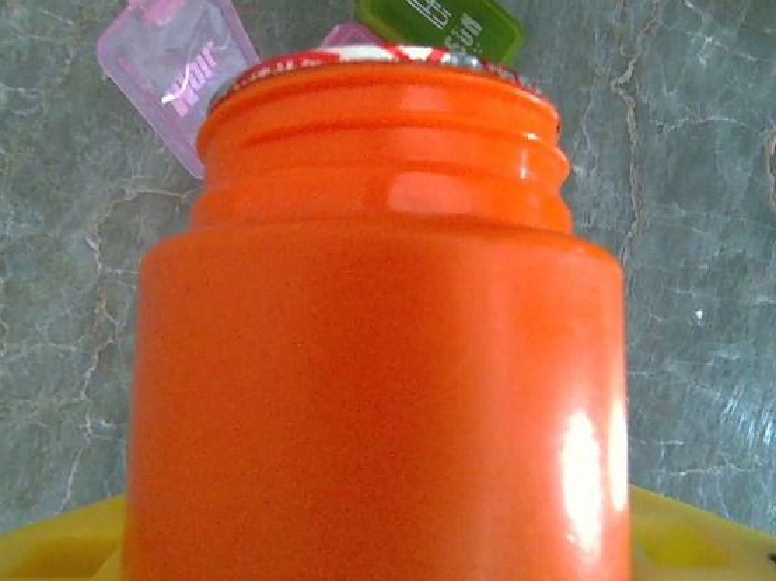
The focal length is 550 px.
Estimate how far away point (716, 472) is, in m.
0.179
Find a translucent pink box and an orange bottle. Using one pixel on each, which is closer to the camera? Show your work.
Translucent pink box: pixel (350, 32), depth ≈ 13.5 cm
Orange bottle: pixel (378, 422), depth ≈ 4.9 cm
Compare the depths: 4.9 < 13.5
Closer: orange bottle
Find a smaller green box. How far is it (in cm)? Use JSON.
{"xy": [419, 2], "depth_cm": 13.8}
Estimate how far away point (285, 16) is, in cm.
15.3
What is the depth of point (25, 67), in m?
0.134
